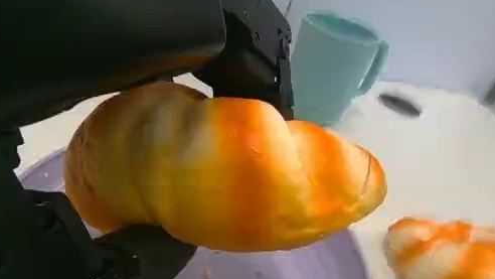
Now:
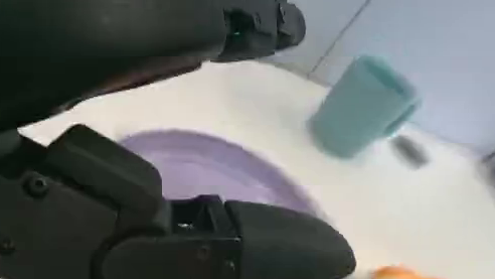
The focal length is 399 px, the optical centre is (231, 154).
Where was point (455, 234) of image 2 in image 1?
[471, 172]
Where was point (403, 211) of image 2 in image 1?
[407, 162]
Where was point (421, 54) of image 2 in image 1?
[380, 3]
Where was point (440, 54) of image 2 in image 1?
out of view
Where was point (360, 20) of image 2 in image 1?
out of view
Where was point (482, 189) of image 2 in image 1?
[488, 123]
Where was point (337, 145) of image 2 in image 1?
[316, 113]
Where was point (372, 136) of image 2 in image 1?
[350, 93]
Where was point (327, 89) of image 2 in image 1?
hidden
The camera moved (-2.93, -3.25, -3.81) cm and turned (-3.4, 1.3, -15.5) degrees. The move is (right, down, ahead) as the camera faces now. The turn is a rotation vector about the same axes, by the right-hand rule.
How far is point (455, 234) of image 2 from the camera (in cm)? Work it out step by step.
In image 1: (471, 172)
Lens distortion: small
With the camera's turn undone = (471, 172) rotated by (3.4, -1.3, 15.5) degrees = (448, 210)
Shift in y = 210 - 234 = -24 px
Pixels from centre = 210 - 154 = 56 px
Depth = (focal length * move down - pixels from centre * move ahead) / shift = (399 * (-3.25) - 56 * (-3.81)) / (-24) = (-1296.75 - (-213.36)) / (-24) = -1083.39 / (-24) = 45.1 cm
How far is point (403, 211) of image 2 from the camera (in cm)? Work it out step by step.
In image 1: (407, 162)
Lens distortion: small
With the camera's turn undone = (407, 162) rotated by (3.4, -1.3, 15.5) degrees = (391, 184)
Shift in y = 184 - 211 = -27 px
Pixels from centre = 184 - 154 = 30 px
Depth = (focal length * move down - pixels from centre * move ahead) / shift = (399 * (-3.25) - 30 * (-3.81)) / (-27) = (-1296.75 - (-114.3)) / (-27) = -1182.45 / (-27) = 43.8 cm
